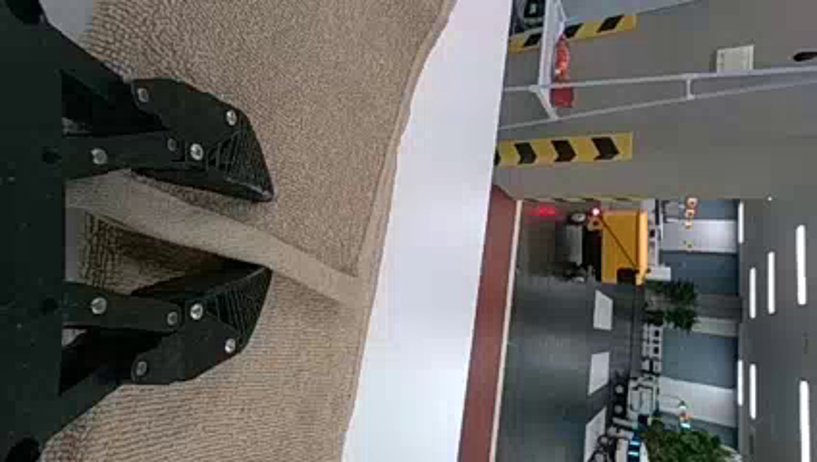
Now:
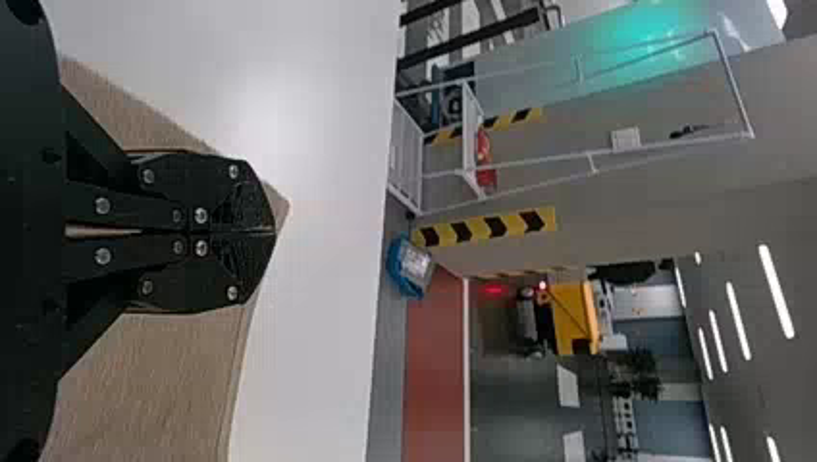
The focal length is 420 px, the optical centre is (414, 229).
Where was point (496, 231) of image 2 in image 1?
[563, 156]
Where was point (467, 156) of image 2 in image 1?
[543, 71]
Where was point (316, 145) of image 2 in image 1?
[442, 80]
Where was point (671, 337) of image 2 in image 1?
[718, 273]
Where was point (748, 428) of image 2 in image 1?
[782, 368]
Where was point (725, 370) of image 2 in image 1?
[771, 311]
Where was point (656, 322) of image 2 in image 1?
[705, 256]
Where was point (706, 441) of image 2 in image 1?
[731, 374]
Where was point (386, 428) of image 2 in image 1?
hidden
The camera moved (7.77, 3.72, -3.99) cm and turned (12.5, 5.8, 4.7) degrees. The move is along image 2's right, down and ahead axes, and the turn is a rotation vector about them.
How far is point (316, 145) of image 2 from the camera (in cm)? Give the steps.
Match in image 1: (442, 80)
Lens distortion: small
With the camera's turn undone = (442, 80) rotated by (-12.5, -5.8, -4.7) degrees = (391, 177)
Disparity in x = 391 − 316 = 75 px
Pixels from centre = 391 − 414 = -23 px
Depth = (focal length × move right − pixels from centre × move ahead) / disparity = (420 × 7.77 − (-23) × (-3.99)) / 75 = (3263.4 − 91.77) / 75 = 3171.63 / 75 = 42.3 cm
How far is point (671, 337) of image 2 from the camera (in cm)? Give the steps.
Match in image 1: (718, 273)
Lens distortion: small
With the camera's turn undone = (718, 273) rotated by (-12.5, -5.8, -4.7) degrees = (674, 340)
Disparity in x = 674 − 671 = 3 px, too small to triangulate
Depth ≈ 1189.0 cm
